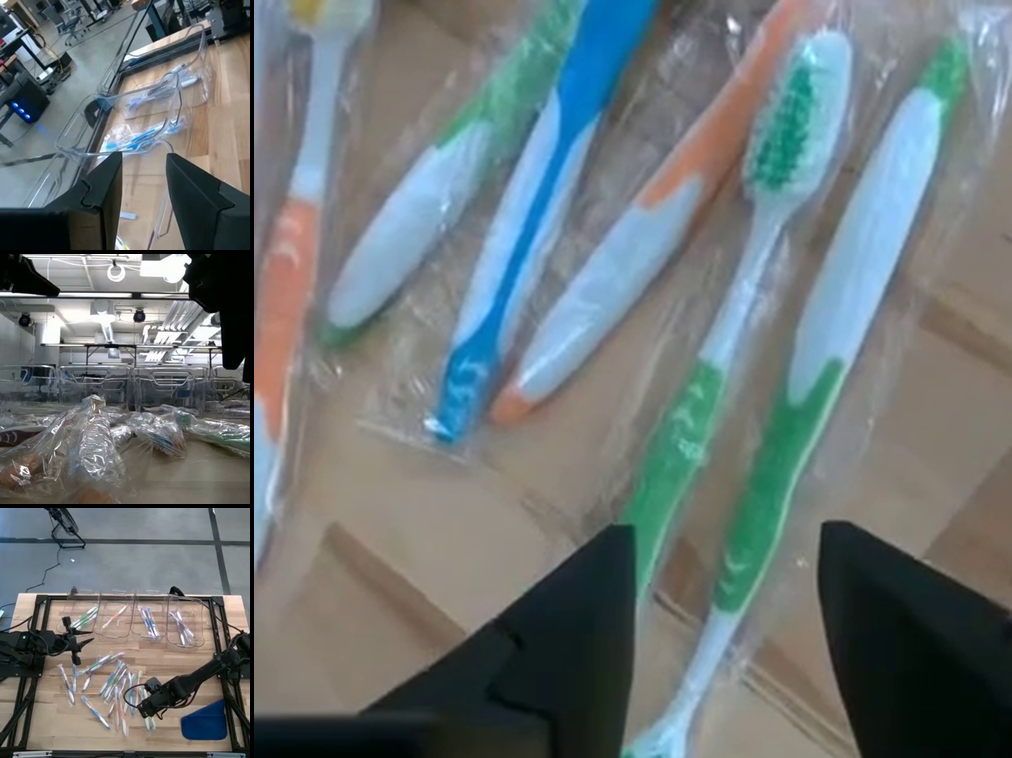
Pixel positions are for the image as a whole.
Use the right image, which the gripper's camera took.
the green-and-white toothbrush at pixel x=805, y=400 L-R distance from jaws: 1.6 centimeters to the right
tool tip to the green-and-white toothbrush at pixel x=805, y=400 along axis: 4.4 centimeters
